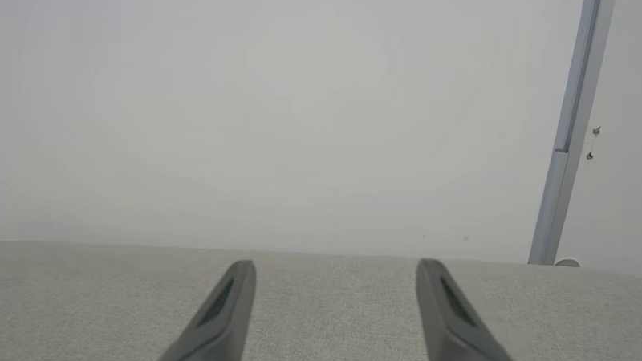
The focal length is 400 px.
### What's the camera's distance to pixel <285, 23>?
About 571 mm

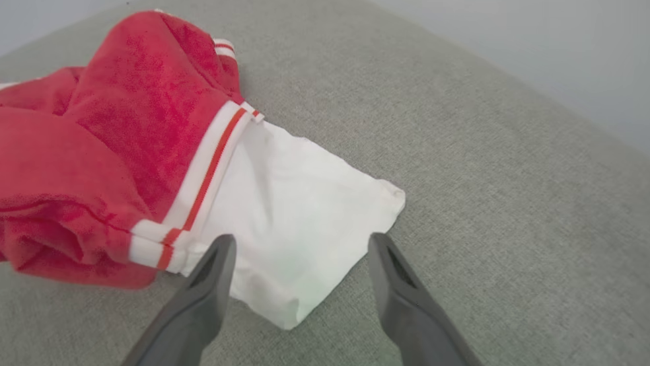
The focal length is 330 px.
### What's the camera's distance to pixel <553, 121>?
About 253 mm

